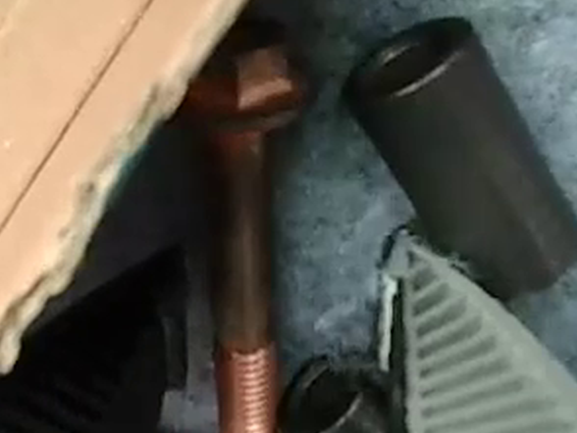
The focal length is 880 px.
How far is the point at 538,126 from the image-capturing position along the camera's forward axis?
0.123 metres

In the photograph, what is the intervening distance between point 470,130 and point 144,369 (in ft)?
0.161

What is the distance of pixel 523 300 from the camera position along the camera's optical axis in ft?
0.448

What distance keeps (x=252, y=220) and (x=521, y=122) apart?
37 millimetres

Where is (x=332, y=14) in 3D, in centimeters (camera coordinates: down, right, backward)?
(-2.7, 0.6, -11.5)

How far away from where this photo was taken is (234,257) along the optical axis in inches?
4.85

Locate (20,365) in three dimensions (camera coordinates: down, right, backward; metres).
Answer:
(0.017, -0.030, -0.101)

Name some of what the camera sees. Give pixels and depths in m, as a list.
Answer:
- loose black sleeve (460,151): 0.107 m
- bolt (240,200): 0.118 m

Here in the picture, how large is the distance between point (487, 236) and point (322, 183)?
1.00 inches

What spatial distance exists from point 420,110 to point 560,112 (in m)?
0.027

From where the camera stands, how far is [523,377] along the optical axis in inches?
3.86

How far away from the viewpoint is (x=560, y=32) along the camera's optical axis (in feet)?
0.382

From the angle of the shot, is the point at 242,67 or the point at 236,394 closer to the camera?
the point at 242,67

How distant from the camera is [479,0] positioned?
0.375ft

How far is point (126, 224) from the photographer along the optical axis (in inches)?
5.11

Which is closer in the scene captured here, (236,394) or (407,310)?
(407,310)

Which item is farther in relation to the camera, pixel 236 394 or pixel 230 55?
pixel 236 394

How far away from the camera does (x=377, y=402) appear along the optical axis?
131 mm
